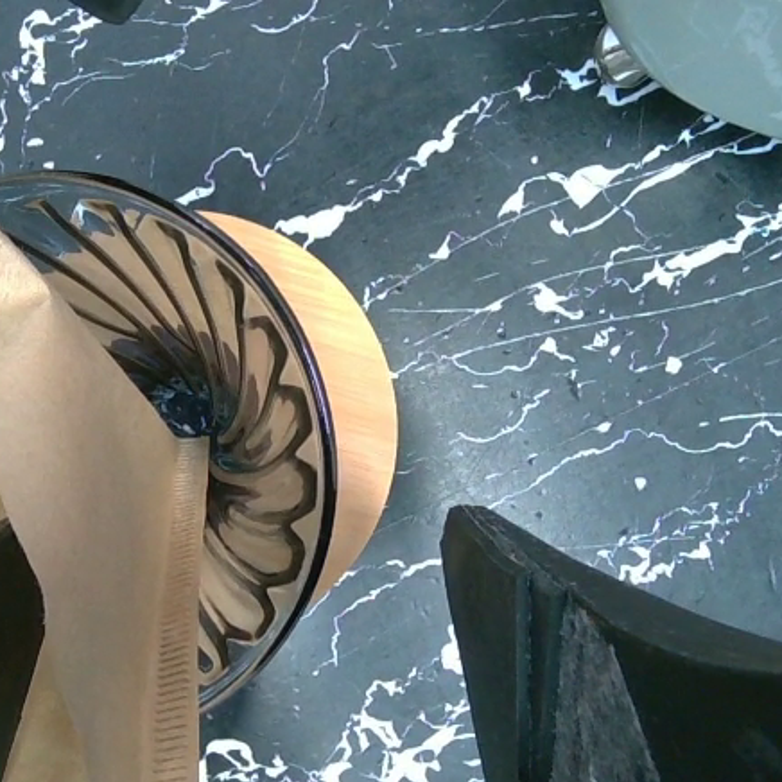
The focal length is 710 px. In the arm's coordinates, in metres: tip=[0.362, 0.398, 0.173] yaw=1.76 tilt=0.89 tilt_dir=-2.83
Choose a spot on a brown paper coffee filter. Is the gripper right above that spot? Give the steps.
Brown paper coffee filter: pixel (99, 488)
Spot straight below the gripper: (251, 516)
Error right in the image ≈ -0.021 m
Error up in the image ≈ 0.008 m
Image right, in the arm's axes = (cos(yaw), sin(yaw)) = (cos(1.76), sin(1.76)) = (-0.188, 0.982)
Image up, in the arm's axes = (-sin(yaw), cos(yaw)) = (-0.982, -0.188)
Move = error right × image right + error up × image up = -0.021 × (-0.188, 0.982) + 0.008 × (-0.982, -0.188) = (-0.004, -0.022) m
New position = tip + move = (0.362, 0.398) + (-0.004, -0.022) = (0.358, 0.376) m
Length of the move = √((-0.004)² + (-0.022)²) = 0.022 m
Lined up (within 0.02 m)? 0.022 ≥ 0.02, so no
